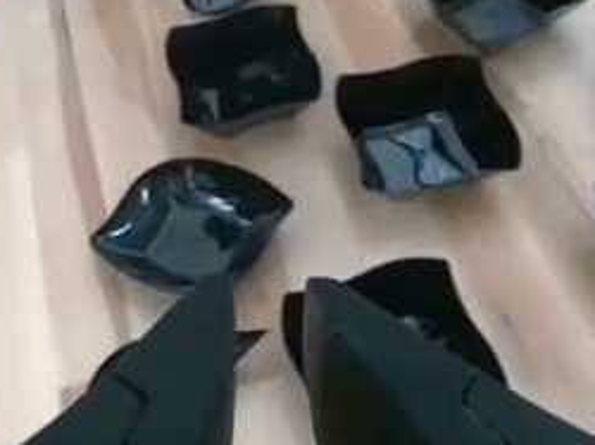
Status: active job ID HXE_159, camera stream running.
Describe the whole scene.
Several glossy black dishes are spread out on a light wooden surface. Some are squarish with wavy rims, and one near the middle left is leaf-shaped with pointed ends. Two dark gripper fingers reach in from the bottom edge, partly covering the nearest dishes.
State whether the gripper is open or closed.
It is open.
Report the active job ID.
HXE_159
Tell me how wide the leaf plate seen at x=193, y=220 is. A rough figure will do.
approximately 85 millimeters
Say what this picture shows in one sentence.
A dark two-fingered gripper is held over a pale wooden surface with several shiny black dishes on it.
